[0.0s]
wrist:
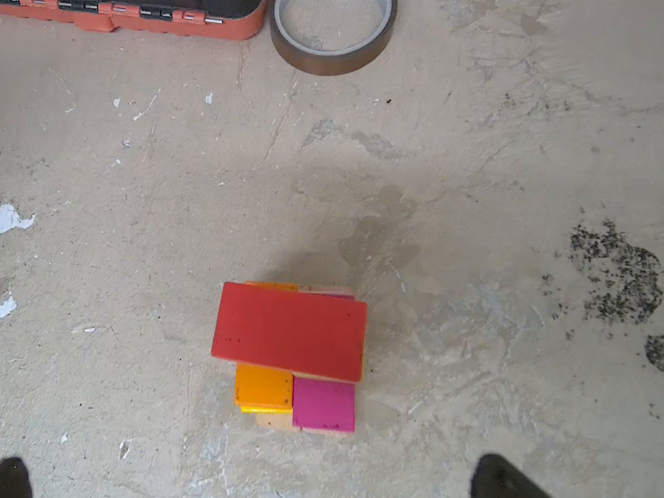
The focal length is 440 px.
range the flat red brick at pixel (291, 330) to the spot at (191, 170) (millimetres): 160
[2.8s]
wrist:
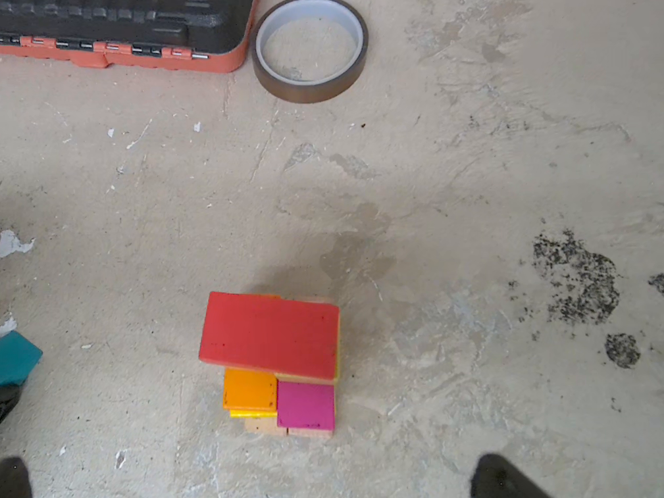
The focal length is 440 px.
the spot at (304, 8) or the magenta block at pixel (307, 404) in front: magenta block at pixel (307, 404)
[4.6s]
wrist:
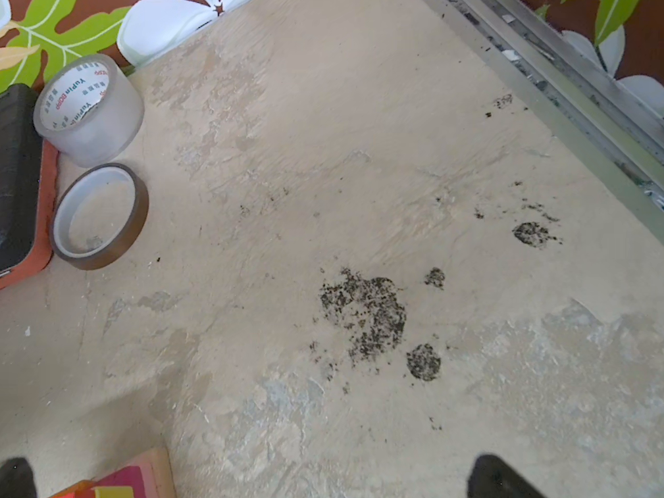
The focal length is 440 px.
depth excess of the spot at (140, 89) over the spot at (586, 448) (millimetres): 183
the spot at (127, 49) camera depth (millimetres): 455
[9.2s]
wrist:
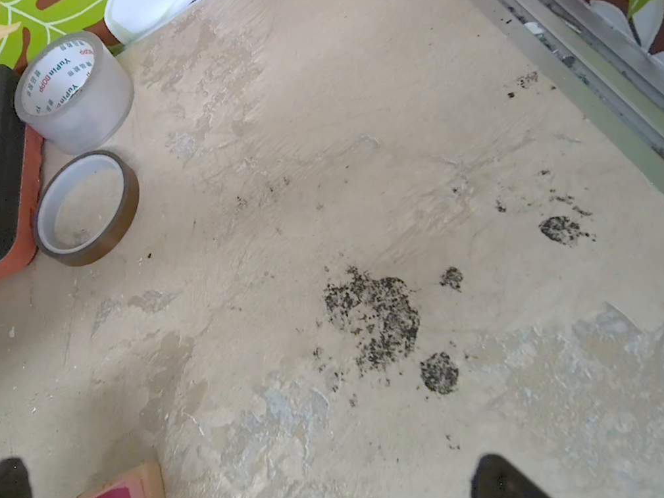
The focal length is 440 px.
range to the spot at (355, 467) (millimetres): 236
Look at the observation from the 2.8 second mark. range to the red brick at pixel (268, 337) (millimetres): 198
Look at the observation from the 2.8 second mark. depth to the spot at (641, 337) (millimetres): 300
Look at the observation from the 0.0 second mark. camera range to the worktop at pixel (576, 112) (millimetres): 322
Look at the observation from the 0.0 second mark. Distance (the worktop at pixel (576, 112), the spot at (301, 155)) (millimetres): 180
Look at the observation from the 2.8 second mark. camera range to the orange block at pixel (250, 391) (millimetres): 231
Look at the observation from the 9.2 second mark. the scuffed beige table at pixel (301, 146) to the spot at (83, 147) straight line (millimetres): 202
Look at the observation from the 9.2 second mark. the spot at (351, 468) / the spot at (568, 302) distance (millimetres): 133
